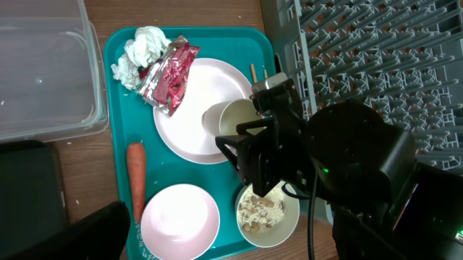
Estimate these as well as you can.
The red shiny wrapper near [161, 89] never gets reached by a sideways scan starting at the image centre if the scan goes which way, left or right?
right
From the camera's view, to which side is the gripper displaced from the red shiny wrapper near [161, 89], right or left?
right
